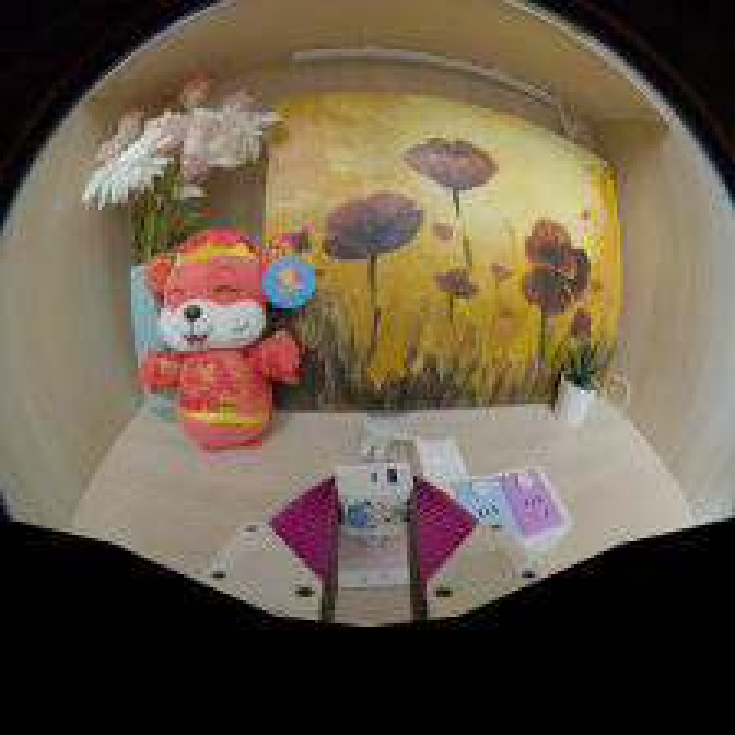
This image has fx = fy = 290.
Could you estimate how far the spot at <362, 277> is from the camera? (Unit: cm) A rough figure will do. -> 29 cm from the camera.
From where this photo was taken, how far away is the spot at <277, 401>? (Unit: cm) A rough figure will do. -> It's about 33 cm away.
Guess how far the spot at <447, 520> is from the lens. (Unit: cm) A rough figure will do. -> Roughly 10 cm from the viewpoint.
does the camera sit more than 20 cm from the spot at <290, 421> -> yep
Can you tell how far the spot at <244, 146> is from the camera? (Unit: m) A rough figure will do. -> Somewhere near 0.20 m.
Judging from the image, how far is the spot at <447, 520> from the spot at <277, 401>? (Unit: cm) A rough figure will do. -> Roughly 27 cm in a straight line.
